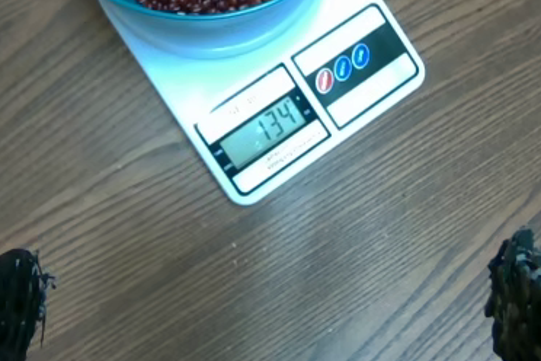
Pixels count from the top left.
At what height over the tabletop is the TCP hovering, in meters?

0.208 meters

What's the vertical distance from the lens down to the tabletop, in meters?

0.307 meters

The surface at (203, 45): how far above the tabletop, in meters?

0.038 meters

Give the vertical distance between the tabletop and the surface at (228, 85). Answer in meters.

0.023 meters

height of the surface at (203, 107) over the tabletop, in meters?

0.022 meters

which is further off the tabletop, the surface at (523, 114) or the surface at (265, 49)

the surface at (265, 49)

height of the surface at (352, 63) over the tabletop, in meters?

0.019 meters

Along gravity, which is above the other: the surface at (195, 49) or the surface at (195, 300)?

the surface at (195, 49)

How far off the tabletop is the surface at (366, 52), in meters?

0.019 meters

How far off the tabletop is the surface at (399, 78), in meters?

0.016 meters

